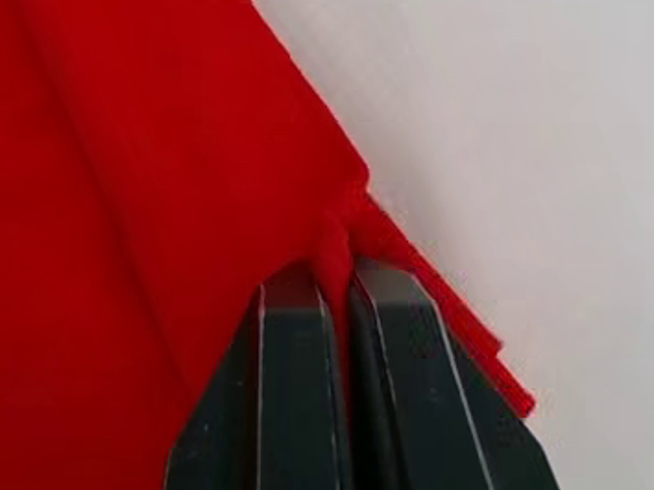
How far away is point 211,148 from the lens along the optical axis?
0.11 metres

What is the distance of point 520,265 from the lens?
0.12 metres

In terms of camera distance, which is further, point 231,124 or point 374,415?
point 231,124

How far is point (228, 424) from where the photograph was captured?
2.53 inches

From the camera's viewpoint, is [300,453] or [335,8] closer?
[300,453]

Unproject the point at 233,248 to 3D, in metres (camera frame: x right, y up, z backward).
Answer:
(-0.013, 0.000, -0.103)

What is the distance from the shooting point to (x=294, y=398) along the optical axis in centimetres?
6.3

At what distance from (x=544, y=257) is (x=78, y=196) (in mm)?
77

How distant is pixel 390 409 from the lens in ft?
0.21

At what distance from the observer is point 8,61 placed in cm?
12.9

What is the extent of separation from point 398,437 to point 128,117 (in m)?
0.07

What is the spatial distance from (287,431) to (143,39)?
83 millimetres

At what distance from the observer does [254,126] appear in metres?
0.11

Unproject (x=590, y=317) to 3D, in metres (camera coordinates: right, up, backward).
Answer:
(0.041, -0.011, -0.116)

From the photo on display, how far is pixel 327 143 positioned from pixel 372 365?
0.160ft

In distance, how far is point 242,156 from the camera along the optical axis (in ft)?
0.35

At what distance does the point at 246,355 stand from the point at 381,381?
1.3cm

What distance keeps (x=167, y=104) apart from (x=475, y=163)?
0.05 meters

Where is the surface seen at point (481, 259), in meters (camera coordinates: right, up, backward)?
(0.025, -0.002, -0.120)

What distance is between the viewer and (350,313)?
0.08 meters
